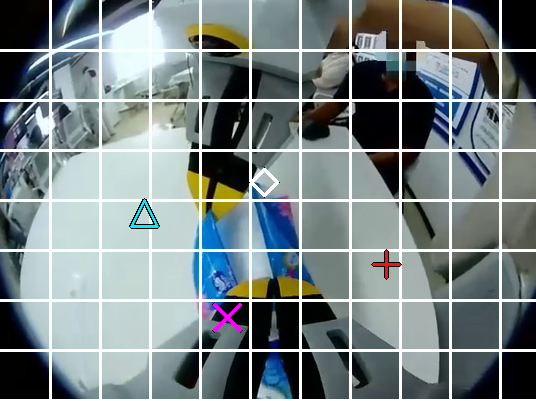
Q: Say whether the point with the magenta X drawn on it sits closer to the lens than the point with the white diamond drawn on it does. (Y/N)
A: Y
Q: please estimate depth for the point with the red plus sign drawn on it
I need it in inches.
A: 8.1
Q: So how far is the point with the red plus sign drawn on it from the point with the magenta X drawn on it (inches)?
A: 9.2
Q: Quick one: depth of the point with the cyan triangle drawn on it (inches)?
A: 9.3
